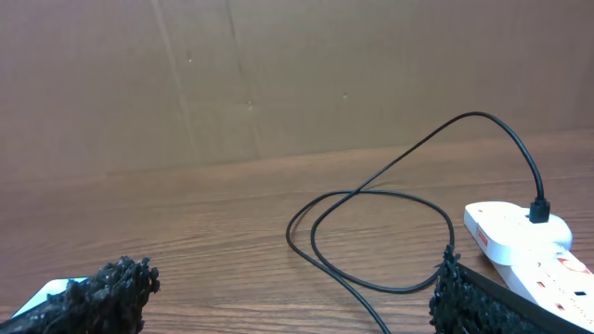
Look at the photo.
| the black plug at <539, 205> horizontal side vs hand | right |
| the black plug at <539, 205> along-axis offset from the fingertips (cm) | 15.7 |
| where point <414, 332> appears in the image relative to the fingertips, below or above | below |
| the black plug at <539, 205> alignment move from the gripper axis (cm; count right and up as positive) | [21.7, -7.1] |
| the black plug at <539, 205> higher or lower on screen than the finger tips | higher |
